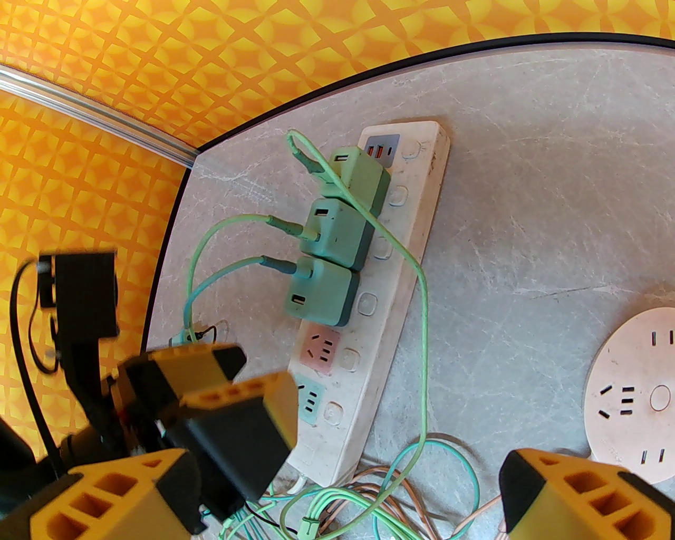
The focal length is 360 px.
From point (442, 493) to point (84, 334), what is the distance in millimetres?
238

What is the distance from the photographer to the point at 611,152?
0.180 metres

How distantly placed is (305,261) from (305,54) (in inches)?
11.64

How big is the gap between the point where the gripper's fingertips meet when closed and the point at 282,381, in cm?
9.0

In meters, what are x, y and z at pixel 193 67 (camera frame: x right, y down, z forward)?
(-0.207, -0.313, 0.386)

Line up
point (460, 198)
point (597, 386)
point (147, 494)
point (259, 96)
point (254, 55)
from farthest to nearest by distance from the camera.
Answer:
point (259, 96) > point (254, 55) > point (460, 198) > point (597, 386) > point (147, 494)

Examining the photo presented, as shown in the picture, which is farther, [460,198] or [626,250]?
[460,198]

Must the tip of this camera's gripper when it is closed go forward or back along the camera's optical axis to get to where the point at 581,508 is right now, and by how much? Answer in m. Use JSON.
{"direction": "back", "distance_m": 0.039}

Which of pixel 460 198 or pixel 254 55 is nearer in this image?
pixel 460 198

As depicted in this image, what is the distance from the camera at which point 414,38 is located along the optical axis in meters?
0.300

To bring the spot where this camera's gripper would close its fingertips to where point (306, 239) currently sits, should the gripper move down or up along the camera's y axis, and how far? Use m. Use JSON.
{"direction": "up", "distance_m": 0.082}

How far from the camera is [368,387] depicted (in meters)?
0.240

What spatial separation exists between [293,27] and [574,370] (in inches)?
16.54

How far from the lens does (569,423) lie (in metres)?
0.171

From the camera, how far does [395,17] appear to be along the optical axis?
27.6cm

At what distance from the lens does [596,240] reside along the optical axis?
0.603ft

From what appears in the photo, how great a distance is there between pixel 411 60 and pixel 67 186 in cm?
59.1

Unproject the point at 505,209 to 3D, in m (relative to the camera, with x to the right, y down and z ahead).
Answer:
(0.120, -0.058, 0.231)

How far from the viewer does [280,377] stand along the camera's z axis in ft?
0.576

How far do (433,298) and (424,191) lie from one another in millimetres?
78

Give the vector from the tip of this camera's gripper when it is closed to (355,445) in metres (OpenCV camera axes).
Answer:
(0.009, 0.065, 0.152)

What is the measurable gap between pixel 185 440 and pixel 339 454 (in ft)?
0.446

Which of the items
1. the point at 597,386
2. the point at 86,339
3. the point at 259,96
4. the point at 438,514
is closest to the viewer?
the point at 86,339

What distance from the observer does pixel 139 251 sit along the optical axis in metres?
0.596

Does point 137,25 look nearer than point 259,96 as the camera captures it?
Yes

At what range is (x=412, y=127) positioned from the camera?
0.263 metres

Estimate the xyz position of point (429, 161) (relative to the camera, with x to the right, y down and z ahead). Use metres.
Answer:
(0.067, -0.096, 0.247)
